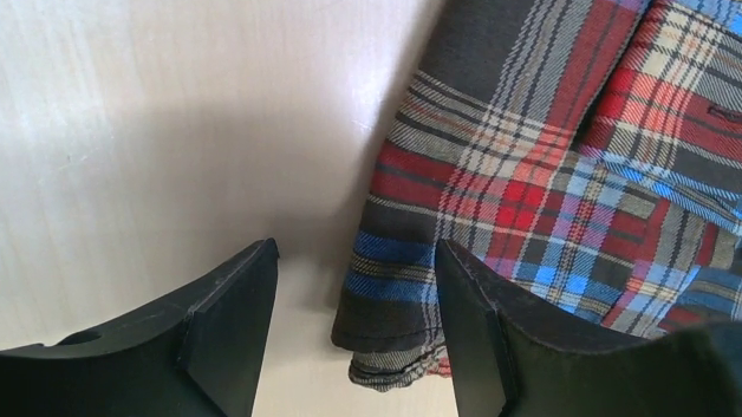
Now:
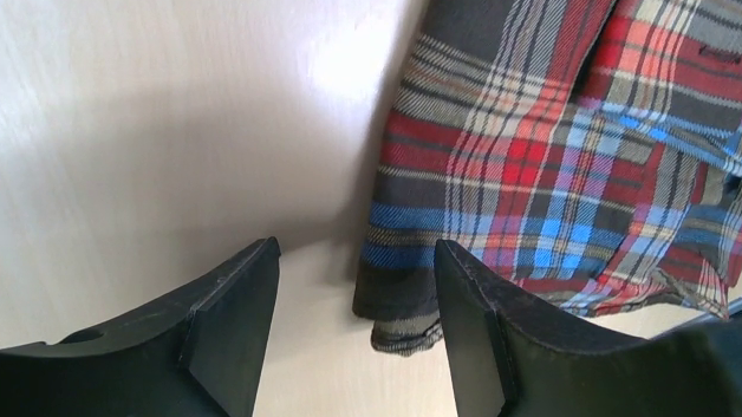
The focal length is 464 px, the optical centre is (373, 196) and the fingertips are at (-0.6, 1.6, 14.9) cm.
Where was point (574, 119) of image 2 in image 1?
[576, 167]
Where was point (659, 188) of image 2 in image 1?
[662, 245]
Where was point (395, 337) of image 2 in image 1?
[372, 370]
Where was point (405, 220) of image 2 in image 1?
[391, 252]
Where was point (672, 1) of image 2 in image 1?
[680, 58]
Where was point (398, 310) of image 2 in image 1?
[377, 342]
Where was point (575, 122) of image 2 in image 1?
[577, 170]
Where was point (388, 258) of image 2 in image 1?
[369, 288]
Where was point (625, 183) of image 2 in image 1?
[625, 237]
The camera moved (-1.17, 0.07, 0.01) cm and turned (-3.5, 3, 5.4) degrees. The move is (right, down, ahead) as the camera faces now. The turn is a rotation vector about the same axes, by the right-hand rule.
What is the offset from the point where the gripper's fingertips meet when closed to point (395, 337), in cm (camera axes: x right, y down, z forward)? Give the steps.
In image 1: (372, 370)
Lens distortion: small
With the camera's turn undone = (372, 370) rotated by (3.5, -3, -5.4) degrees = (363, 339)
Shift in x = 363 - 395 = -32 px
Pixels from centre = 363 - 373 = -10 px
Depth = (focal length * move right - pixels from centre * move ahead) / shift = (464 * (-1.17) - (-10) * 0.01) / (-32) = (-542.88 - (-0.1)) / (-32) = -542.78 / (-32) = 17.0 cm
Right of the camera = (x - centre x) * depth / focal length = (395 - 373) * 17.0 / 464 = 0.8 cm
Down from the camera = (y - centre y) * depth / focal length = (337 - 196) * 17.0 / 464 = 5.2 cm
From the fingertips = (right, down, depth) - fingertips = (0.8, 5.2, 17.0) - (-0.6, 1.6, 14.9) = (1.4, 3.6, 2.1) cm
Between the fingers? no
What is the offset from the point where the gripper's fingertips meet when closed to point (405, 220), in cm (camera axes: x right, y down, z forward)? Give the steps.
In image 1: (391, 252)
Lens distortion: small
With the camera's turn undone = (391, 252) rotated by (3.5, -3, -5.4) degrees = (371, 223)
Shift in x = 371 - 405 = -34 px
Pixels from centre = 371 - 373 = -2 px
Depth = (focal length * move right - pixels from centre * move ahead) / shift = (464 * (-1.17) - (-2) * 0.01) / (-34) = (-542.88 - (-0.02)) / (-34) = -542.86 / (-34) = 16.0 cm
Right of the camera = (x - centre x) * depth / focal length = (405 - 373) * 16.0 / 464 = 1.1 cm
Down from the camera = (y - centre y) * depth / focal length = (220 - 196) * 16.0 / 464 = 0.8 cm
From the fingertips = (right, down, depth) - fingertips = (1.1, 0.8, 16.0) - (-0.6, 1.6, 14.9) = (1.7, -0.8, 1.1) cm
Between the fingers? maybe
